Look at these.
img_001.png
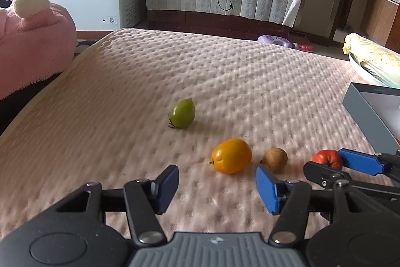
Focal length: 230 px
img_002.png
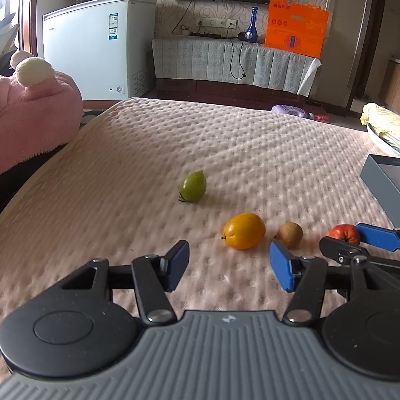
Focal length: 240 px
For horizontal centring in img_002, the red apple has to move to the left.
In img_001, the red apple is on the right.
